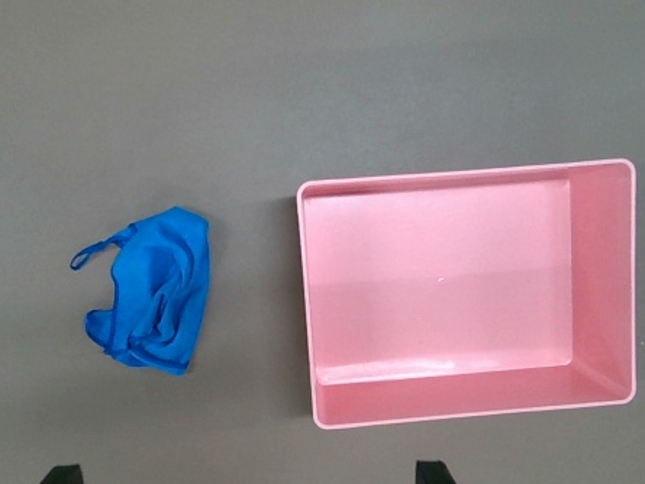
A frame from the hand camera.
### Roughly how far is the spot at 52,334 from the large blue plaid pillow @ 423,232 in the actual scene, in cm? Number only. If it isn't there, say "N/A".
N/A

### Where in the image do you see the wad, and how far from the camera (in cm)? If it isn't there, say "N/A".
151,312, 59.3 centimetres

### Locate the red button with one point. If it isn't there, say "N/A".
N/A

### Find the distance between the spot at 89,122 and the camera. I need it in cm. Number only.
60.0

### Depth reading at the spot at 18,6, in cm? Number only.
58.4

